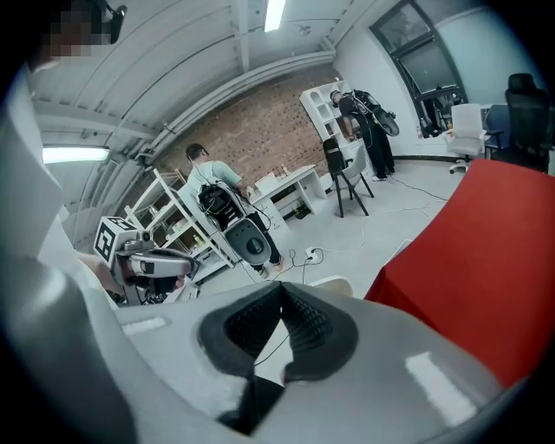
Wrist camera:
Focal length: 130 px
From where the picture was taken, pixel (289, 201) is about 2.48 m away.
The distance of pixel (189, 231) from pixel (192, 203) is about 0.98 m.
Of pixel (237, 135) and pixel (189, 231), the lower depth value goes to pixel (237, 135).
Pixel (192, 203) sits 1.75 m from the camera.
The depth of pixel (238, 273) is 1.93 m.
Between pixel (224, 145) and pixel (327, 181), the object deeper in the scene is pixel (327, 181).
